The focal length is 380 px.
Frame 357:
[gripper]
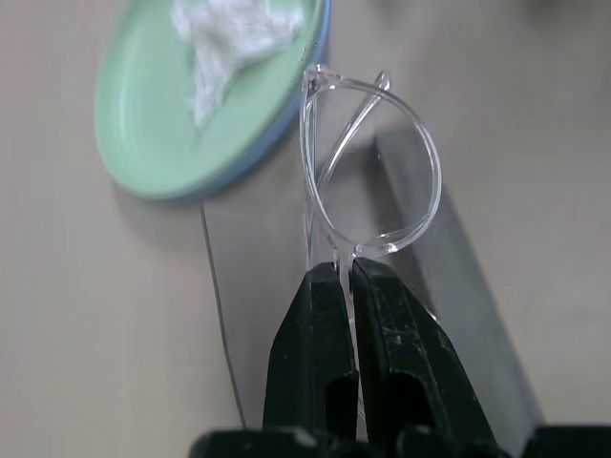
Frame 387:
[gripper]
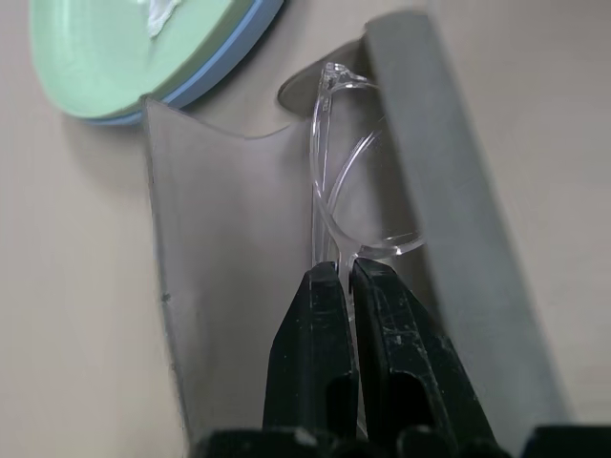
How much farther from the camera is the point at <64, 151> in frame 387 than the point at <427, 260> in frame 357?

9.1 cm

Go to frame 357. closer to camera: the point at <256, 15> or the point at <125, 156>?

The point at <256, 15>

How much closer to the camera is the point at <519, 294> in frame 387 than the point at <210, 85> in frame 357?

16.7 cm

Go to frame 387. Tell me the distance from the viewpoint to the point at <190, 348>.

9.3 cm

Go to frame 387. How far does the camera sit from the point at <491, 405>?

8.2 cm

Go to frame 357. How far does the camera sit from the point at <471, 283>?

13.8 cm

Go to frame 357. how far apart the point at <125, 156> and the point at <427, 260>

23.1 cm

